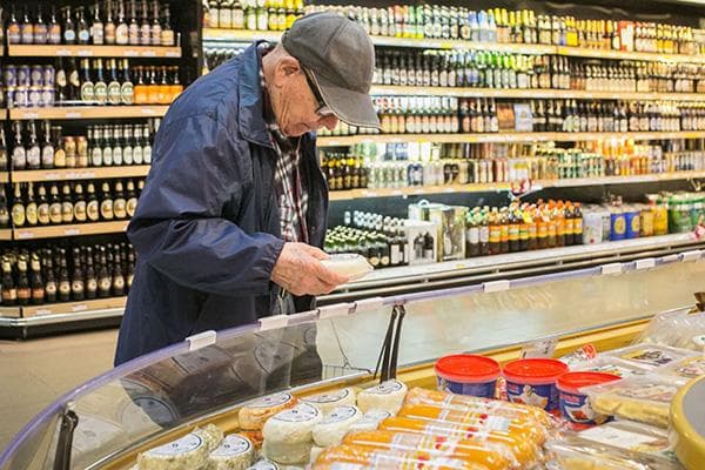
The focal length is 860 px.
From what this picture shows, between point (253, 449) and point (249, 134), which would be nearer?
point (253, 449)

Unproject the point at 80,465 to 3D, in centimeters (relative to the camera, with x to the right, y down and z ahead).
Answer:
(-47, 40, 150)

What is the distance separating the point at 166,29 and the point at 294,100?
163 inches

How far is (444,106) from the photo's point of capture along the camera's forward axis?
7105 mm

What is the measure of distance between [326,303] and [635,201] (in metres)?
4.34

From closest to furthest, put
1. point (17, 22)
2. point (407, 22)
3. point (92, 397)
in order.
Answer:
1. point (92, 397)
2. point (17, 22)
3. point (407, 22)

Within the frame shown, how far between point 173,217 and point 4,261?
166 inches

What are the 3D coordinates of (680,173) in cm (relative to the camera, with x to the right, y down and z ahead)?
(340, -64, 891)

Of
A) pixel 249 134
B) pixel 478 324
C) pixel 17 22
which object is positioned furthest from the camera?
pixel 17 22

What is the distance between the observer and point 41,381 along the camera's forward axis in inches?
189

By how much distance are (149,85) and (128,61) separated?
31 cm

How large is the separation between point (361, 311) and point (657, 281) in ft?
4.32

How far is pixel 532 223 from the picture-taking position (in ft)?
24.5

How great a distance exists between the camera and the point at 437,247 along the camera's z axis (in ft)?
22.8

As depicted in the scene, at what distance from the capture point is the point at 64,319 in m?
5.70

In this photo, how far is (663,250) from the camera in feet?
27.3

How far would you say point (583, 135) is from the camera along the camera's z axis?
7910 millimetres

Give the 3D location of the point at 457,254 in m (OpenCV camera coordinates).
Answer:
(0.86, 0.16, 7.05)

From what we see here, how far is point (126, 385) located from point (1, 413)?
311 cm

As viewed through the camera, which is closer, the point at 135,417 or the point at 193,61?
the point at 135,417

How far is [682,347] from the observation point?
222 cm

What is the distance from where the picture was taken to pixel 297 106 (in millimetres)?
2148

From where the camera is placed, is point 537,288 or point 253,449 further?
point 537,288
